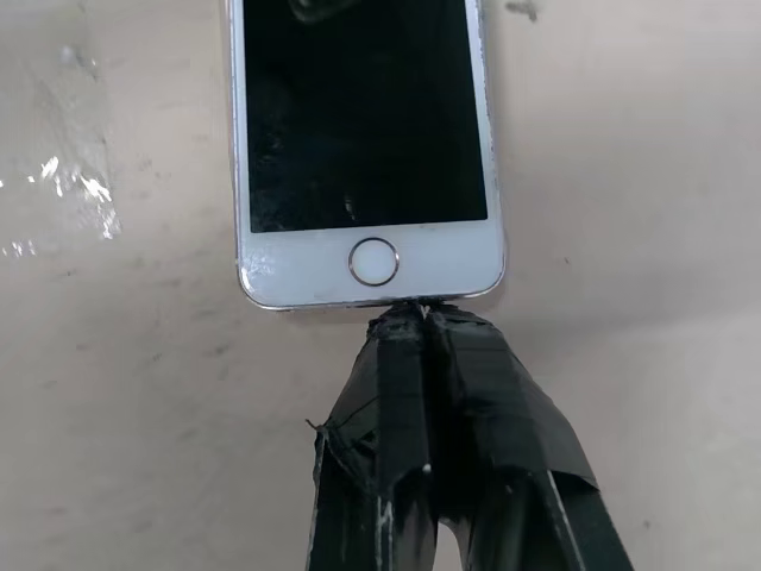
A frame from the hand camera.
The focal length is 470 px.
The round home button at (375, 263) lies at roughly 9.9 cm from the camera.
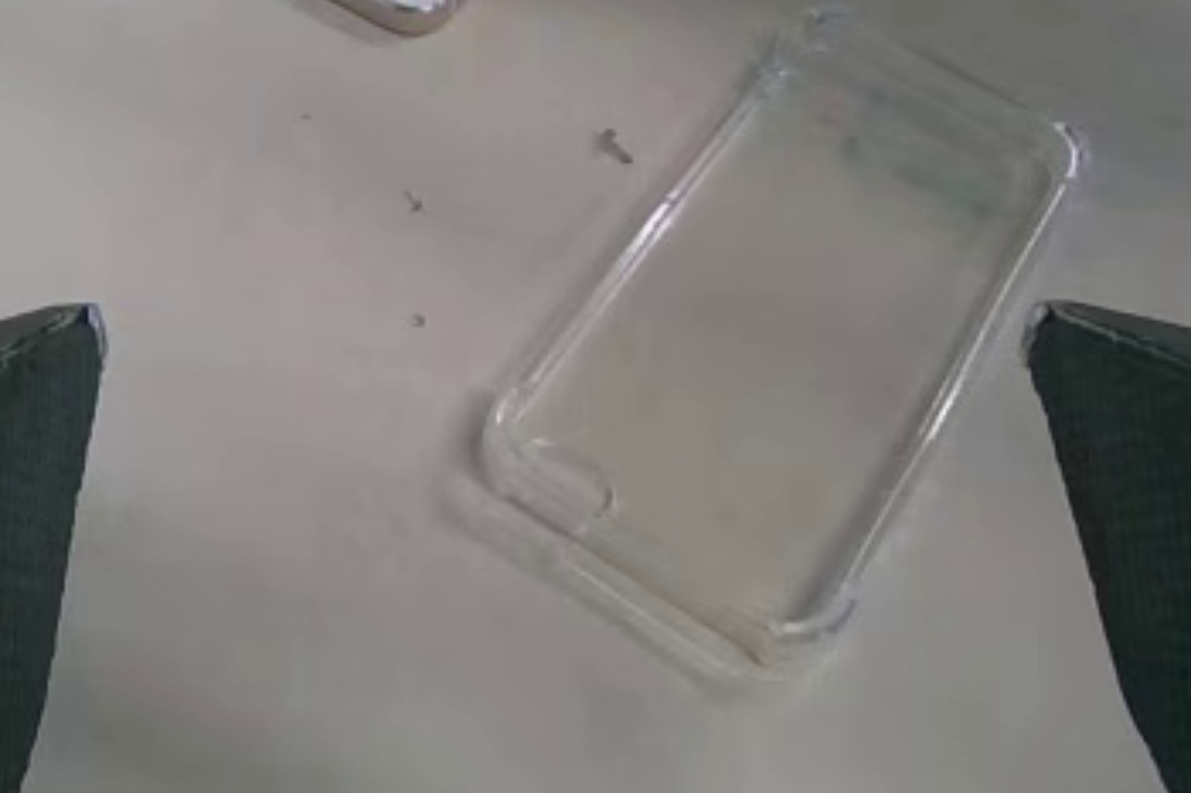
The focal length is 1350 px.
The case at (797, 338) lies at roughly 22.2 cm from the camera.
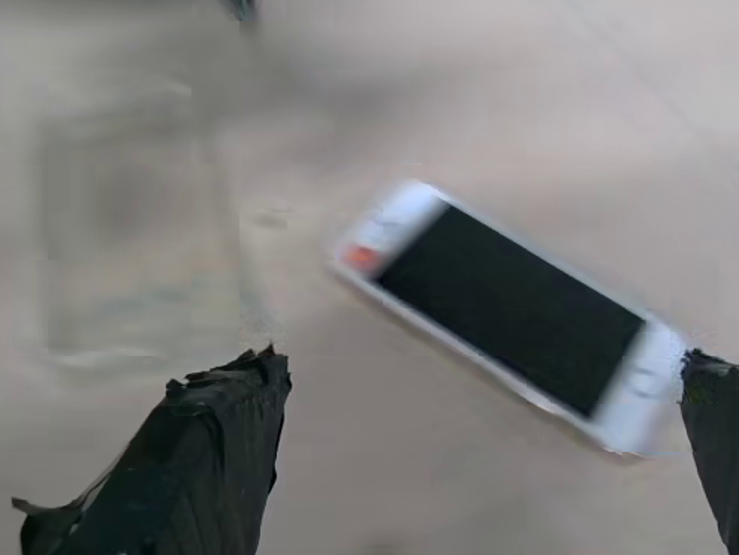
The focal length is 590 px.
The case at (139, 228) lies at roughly 20.1 cm from the camera.
